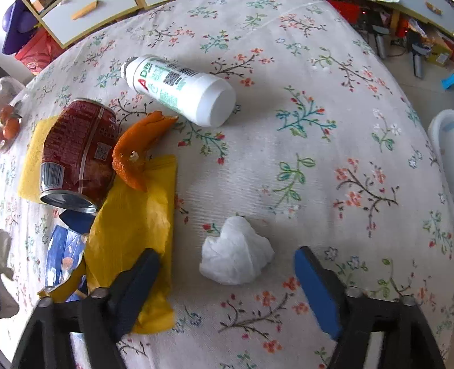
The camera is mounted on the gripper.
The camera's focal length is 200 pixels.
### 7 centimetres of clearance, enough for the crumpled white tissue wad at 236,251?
Yes

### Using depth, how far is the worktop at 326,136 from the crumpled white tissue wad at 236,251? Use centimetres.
9.2

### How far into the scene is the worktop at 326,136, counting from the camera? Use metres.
0.116

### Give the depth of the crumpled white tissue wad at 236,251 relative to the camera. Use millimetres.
102

